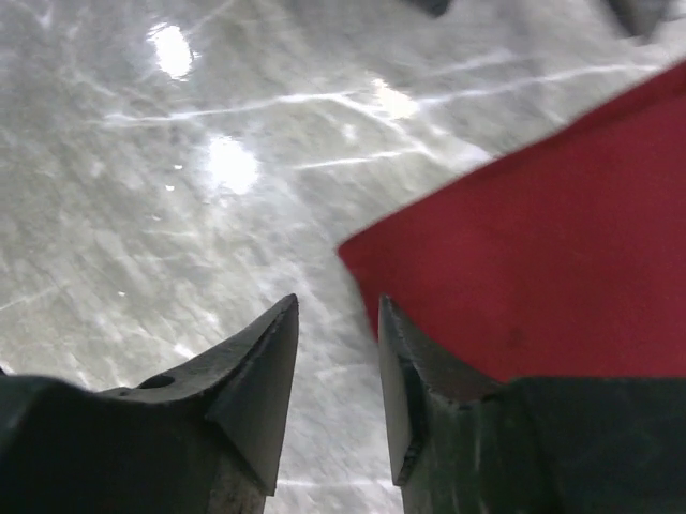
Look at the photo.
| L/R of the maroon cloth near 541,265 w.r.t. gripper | Right |
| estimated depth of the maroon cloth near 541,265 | 0.185 m |
